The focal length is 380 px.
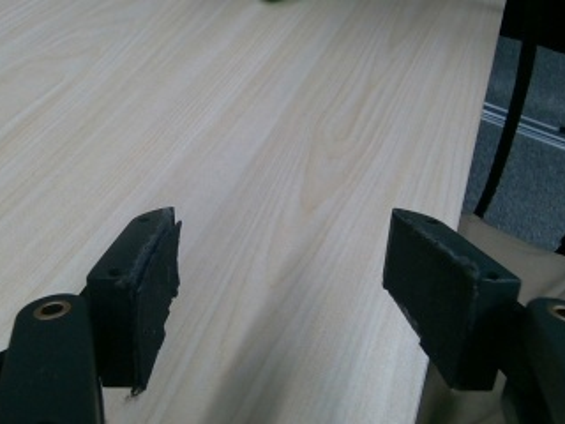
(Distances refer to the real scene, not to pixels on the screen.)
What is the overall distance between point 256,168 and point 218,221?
1.47 inches

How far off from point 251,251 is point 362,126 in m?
0.104

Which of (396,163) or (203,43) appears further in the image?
(203,43)

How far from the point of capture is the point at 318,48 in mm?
259

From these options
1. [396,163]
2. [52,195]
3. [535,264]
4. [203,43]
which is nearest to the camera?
[52,195]

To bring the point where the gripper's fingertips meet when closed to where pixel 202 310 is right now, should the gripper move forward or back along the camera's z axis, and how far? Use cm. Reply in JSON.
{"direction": "forward", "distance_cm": 4.0}

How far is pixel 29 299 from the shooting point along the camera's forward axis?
0.145 m

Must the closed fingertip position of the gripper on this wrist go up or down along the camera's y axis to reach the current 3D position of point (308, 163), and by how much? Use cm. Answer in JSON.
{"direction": "up", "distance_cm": 3.3}

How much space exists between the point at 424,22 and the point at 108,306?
0.308 metres

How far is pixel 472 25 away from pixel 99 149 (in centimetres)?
28.1

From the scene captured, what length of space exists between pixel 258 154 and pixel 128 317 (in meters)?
0.144

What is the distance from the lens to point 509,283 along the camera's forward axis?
0.072 meters

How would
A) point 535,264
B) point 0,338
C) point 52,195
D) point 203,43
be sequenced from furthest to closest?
point 535,264
point 203,43
point 52,195
point 0,338

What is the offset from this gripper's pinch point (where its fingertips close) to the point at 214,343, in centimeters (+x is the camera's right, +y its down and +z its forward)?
(-2.6, 4.4, 3.4)

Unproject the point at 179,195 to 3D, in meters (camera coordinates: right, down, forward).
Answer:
(-0.050, -0.008, 0.182)

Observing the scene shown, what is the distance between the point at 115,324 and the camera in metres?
0.068

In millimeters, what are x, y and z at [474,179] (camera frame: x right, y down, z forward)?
(511, -88, 1073)

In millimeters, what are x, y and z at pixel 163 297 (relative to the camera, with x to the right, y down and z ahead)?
(-27, 20, 86)

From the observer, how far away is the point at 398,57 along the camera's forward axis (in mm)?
264

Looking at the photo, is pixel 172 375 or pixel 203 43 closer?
pixel 172 375

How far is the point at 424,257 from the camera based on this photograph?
0.089m

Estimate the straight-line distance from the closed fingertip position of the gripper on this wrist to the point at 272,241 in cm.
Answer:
6.2

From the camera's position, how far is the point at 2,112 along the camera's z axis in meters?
0.194

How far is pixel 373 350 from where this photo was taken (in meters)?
0.156

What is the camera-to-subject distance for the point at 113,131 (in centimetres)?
19.7
